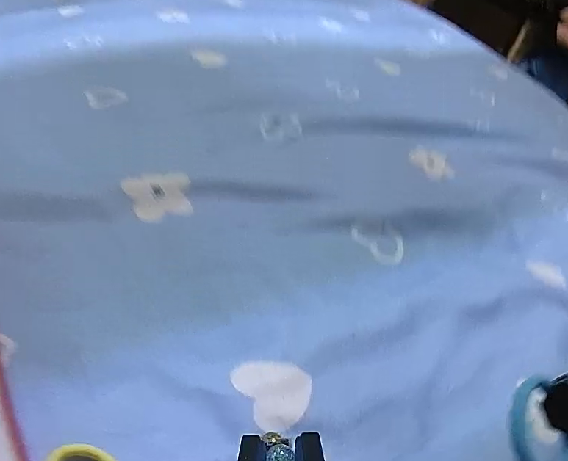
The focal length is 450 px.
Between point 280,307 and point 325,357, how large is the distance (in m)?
0.036

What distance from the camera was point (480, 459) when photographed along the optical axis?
0.175 metres

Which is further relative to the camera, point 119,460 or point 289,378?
point 289,378

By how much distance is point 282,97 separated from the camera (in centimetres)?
40.6

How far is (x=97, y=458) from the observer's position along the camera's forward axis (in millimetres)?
149

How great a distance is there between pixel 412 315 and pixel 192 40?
1.305 feet

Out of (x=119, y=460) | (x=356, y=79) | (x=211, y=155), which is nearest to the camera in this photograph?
(x=119, y=460)

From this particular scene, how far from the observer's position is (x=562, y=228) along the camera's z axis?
35.9cm

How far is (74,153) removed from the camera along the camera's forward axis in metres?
0.290

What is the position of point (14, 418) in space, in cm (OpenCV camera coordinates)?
(-11.3, 7.2, 15.2)

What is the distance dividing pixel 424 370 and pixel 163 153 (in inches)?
8.61

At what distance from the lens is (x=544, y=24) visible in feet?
4.724

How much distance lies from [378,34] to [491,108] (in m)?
0.227

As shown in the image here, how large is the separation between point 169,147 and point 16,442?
8.67 inches

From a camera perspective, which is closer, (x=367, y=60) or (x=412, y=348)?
(x=412, y=348)

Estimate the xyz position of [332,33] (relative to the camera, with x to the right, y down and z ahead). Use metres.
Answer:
(0.068, -0.287, 0.606)

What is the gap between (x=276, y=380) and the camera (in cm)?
19.4

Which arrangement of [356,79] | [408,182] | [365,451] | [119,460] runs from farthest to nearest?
[356,79] > [408,182] > [365,451] > [119,460]

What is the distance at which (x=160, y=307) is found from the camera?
8.38 inches

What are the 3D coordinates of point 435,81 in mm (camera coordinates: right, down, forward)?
(195, -205, 555)

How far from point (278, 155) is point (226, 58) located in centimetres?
18.7

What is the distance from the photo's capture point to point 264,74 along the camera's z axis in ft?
1.439
